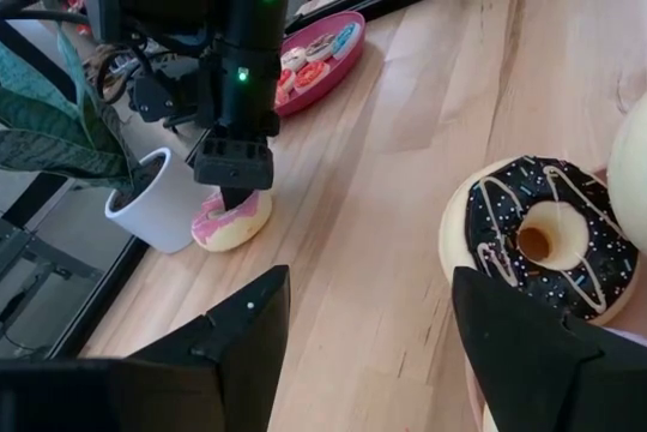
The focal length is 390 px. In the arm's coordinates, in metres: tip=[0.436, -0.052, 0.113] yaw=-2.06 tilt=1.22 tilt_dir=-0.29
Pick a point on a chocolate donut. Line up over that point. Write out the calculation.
Chocolate donut: at (540, 234)
Spot straight below the gripper: (478, 423)
Error right in the picture: about 0.055 m
Error up in the picture: about 0.055 m
Picture right, in the arm's axes = (cos(yaw), sin(yaw)) = (cos(-2.06), sin(-2.06)) = (-0.470, -0.883)
Picture up, in the arm's axes = (-sin(yaw), cos(yaw)) = (0.883, -0.470)
Move = error right * picture right + error up * picture up = 0.055 * (-0.470, -0.883) + 0.055 * (0.883, -0.470) = (0.023, -0.074) m
New position = tip + move = (0.436, -0.052) + (0.023, -0.074) = (0.459, -0.126) m
Length of the move = sqrt(0.023^2 + (-0.074)^2) = 0.077 m
Lined up already (within 0.02 m)? 0.077 >= 0.02, so no
